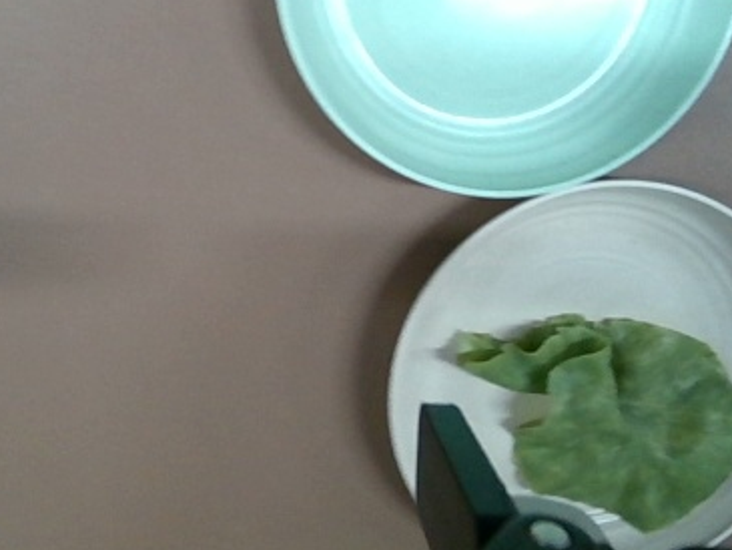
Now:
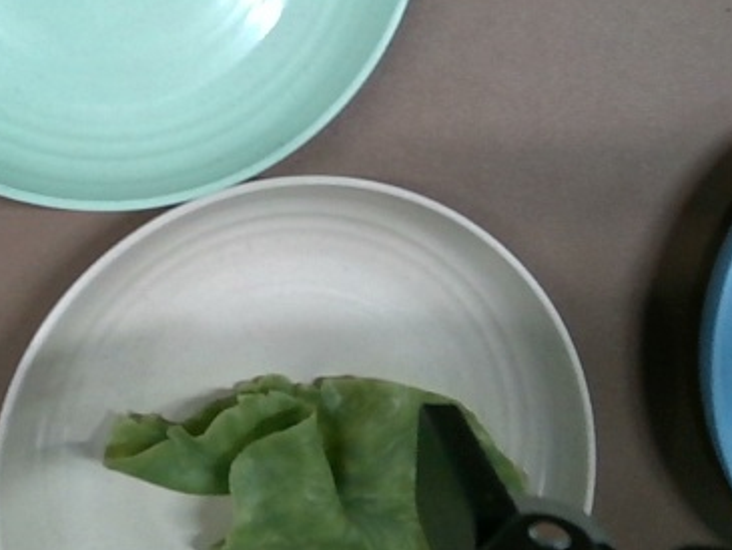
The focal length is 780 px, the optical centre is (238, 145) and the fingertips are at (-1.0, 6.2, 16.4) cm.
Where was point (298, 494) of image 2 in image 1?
[594, 397]
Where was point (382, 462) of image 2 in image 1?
[647, 382]
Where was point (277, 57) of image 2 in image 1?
[608, 90]
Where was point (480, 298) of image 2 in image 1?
out of view
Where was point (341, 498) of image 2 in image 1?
[619, 403]
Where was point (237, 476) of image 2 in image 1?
[553, 382]
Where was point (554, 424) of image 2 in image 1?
out of view
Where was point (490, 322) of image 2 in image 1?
out of view
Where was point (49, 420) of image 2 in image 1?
[418, 333]
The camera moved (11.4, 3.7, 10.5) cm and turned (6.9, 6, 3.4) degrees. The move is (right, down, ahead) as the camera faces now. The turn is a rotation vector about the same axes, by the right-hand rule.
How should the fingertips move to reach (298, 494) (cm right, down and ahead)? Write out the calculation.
In image 1: (594, 397)
Lens distortion: small
Corrected for the turn = (594, 397) rotated by (-6.9, -6, -3.4) degrees = (530, 472)
Shift in x = 530 - 298 = 232 px
Pixels from centre = 530 - 238 = 292 px
Depth = (focal length * move right - pixels from centre * move ahead) / shift = (780 * 11.4 - 292 * 10.5) / 232 = (8892 - 3066) / 232 = 5826 / 232 = 25.1 cm
Right of the camera = (x - centre x) * depth / focal length = (298 - 238) * 25.1 / 780 = 1.9 cm
Down from the camera = (y - centre y) * depth / focal length = (494 - 145) * 25.1 / 780 = 11.2 cm
Offset = (right, down, depth) - fingertips = (1.9, 11.2, 25.1) - (-1.0, 6.2, 16.4) = (2.9, 5.0, 8.7) cm
If I closed now, would that point be between the fingertips? no
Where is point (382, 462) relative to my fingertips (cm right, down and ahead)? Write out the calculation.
In image 1: (647, 382)
Lens distortion: small
Corrected for the turn = (647, 382) rotated by (-6.9, -6, -3.4) degrees = (578, 452)
Shift in x = 578 - 382 = 196 px
Pixels from centre = 578 - 238 = 340 px
Depth = (focal length * move right - pixels from centre * move ahead) / shift = (780 * 11.4 - 340 * 10.5) / 196 = (8892 - 3570) / 196 = 5322 / 196 = 27.2 cm
Right of the camera = (x - centre x) * depth / focal length = (382 - 238) * 27.2 / 780 = 5.0 cm
Down from the camera = (y - centre y) * depth / focal length = (462 - 145) * 27.2 / 780 = 11.1 cm
Offset = (right, down, depth) - fingertips = (5.0, 11.1, 27.2) - (-1.0, 6.2, 16.4) = (6.0, 4.9, 10.8) cm
If I closed now, would that point be between the fingertips? no
